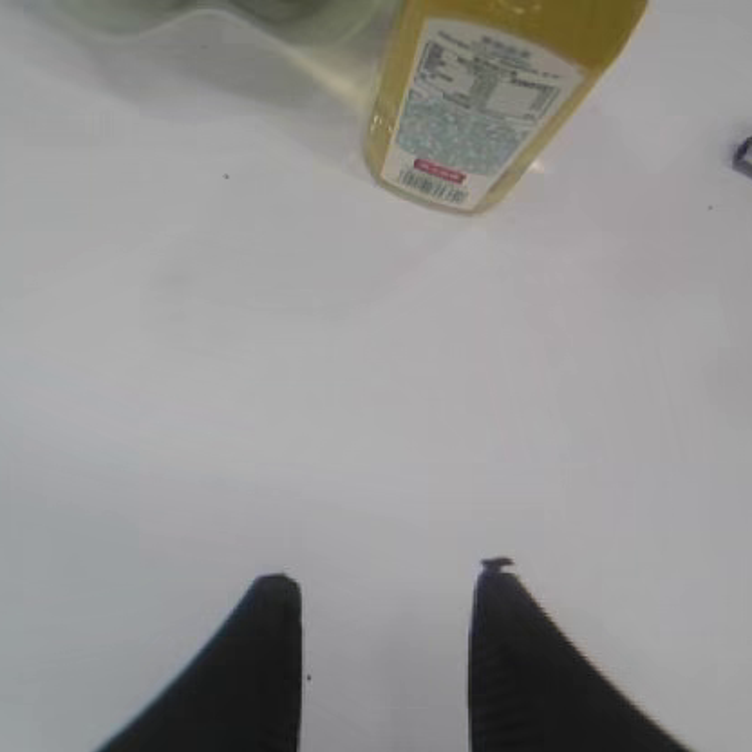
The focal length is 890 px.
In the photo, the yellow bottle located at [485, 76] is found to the right of the gripper.
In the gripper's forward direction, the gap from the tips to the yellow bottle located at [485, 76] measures 5.9 inches.
